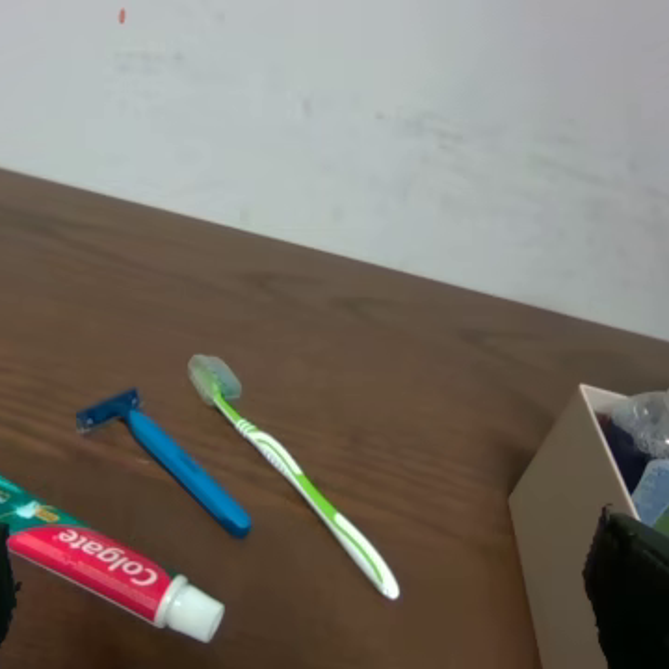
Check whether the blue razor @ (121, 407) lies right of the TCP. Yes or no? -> No
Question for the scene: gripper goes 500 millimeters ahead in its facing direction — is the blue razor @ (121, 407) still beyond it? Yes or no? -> No
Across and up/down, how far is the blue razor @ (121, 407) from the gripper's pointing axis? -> Left: 96 millimeters / down: 117 millimeters
